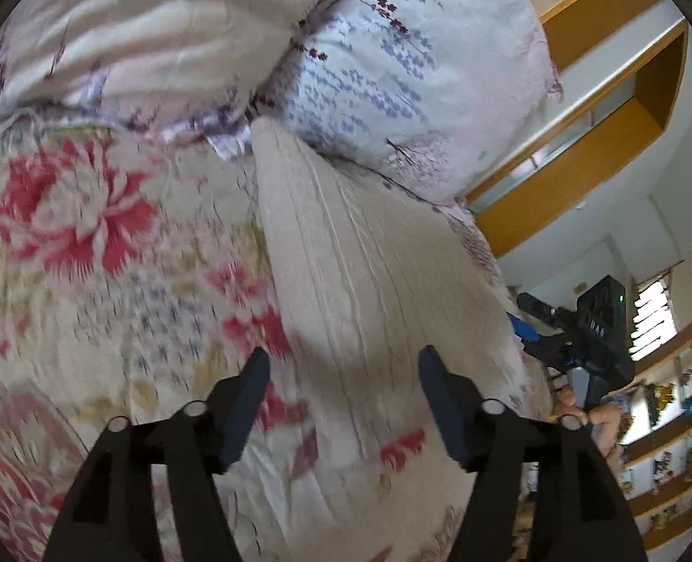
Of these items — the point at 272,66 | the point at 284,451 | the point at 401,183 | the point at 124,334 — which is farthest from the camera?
the point at 401,183

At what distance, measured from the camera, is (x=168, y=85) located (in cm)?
13.3

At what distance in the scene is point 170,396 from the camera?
10.2cm

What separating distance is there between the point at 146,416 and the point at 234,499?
0.175 feet

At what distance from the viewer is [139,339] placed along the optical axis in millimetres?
105

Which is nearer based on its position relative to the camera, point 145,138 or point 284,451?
point 284,451

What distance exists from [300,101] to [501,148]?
0.339 metres

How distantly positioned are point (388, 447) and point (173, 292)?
0.158 m

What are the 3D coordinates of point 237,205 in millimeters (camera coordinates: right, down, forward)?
(-76, -53, 184)

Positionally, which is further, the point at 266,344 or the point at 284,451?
the point at 266,344

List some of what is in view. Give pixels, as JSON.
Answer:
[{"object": "floral bedsheet", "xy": [90, 257]}, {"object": "cream ribbed knit garment", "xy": [347, 266]}]

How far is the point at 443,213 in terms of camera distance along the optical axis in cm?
49.2

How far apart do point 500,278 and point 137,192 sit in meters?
0.627

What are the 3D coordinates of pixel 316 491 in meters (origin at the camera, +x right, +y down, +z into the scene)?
(-0.015, 0.109, 0.118)

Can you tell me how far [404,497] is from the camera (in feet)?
0.476

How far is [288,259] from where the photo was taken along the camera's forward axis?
0.180m

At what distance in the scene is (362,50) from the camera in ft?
0.677

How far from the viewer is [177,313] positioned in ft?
0.407
